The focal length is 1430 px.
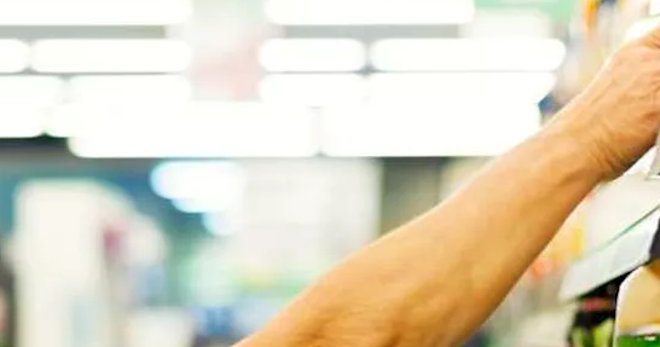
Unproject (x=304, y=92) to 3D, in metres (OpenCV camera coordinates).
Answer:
(-0.26, -0.79, 14.00)

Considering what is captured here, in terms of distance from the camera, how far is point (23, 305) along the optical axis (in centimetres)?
647

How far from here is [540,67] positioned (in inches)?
492

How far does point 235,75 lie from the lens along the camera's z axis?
321 inches

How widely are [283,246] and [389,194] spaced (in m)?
0.66

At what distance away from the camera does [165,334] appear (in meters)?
7.48

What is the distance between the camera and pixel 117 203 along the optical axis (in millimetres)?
7280

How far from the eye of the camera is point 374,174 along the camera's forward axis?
312 inches

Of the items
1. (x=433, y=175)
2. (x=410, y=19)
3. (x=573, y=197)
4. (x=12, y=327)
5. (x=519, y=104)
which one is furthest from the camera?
(x=519, y=104)

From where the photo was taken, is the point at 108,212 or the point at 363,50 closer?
the point at 108,212

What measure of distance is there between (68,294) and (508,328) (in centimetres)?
261

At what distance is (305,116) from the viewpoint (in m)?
14.5

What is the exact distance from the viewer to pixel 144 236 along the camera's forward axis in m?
7.64

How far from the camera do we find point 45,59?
41.7 feet

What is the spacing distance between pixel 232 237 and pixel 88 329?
160cm

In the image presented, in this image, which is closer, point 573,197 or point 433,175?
point 573,197

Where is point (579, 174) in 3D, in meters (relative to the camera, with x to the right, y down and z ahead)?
(0.24, 0.00, 1.41)

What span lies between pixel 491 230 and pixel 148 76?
40.6ft

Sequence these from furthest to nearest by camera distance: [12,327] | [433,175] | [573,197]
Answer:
1. [433,175]
2. [12,327]
3. [573,197]

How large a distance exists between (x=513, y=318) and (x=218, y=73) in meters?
4.05

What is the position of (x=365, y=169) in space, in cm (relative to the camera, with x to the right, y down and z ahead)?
(19, -2, 771)

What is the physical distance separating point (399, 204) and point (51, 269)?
2.24 m

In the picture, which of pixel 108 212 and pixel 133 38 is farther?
pixel 133 38
